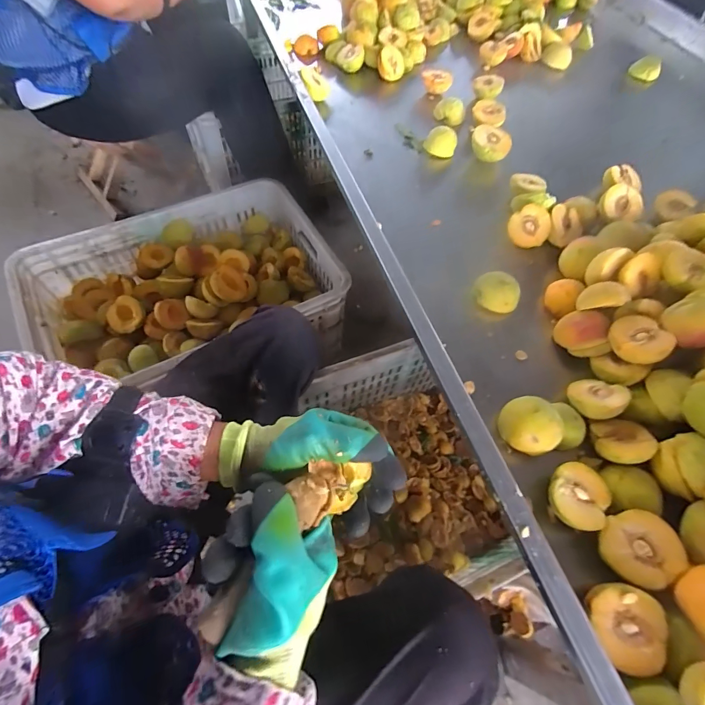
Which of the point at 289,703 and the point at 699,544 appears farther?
the point at 699,544

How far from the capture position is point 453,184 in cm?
67.9

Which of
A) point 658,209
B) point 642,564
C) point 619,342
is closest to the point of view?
point 642,564

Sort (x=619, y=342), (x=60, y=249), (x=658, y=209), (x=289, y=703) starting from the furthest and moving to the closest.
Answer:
(x=60, y=249), (x=658, y=209), (x=619, y=342), (x=289, y=703)

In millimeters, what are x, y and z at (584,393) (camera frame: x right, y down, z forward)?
(273, 48, 444)

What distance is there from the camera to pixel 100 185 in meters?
1.184

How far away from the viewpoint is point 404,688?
292mm

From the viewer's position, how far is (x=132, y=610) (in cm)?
28.7

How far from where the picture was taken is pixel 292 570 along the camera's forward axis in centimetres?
24.2

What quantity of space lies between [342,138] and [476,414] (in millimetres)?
590

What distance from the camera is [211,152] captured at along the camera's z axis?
3.472 ft

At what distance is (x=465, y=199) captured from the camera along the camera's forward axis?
65.6 centimetres

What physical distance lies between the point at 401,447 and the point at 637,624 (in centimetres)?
43.9

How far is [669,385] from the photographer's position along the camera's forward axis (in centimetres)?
41.9

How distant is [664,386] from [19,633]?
0.577 meters

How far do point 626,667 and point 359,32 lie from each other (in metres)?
1.126

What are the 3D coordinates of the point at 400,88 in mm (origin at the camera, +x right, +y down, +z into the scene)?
(109, -597, 852)

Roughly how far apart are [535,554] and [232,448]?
0.276 m

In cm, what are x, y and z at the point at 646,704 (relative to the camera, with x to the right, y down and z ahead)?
(23.4, 28.0, 30.0)

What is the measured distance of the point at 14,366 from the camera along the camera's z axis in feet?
0.929

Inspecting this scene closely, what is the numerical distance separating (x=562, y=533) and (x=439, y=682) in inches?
7.90
